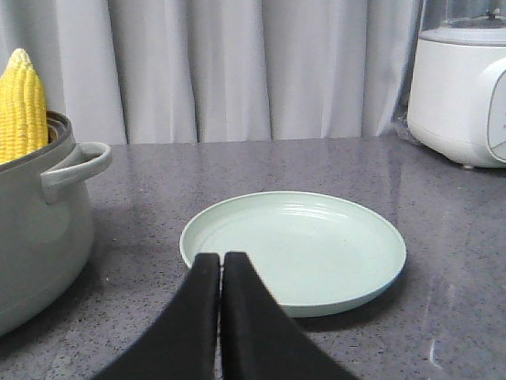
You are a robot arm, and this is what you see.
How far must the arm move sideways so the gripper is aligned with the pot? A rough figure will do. 14 centimeters left
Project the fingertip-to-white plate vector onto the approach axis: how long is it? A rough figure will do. 27 centimeters
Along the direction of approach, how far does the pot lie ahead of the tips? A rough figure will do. 18 centimeters
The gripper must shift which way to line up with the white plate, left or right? Right
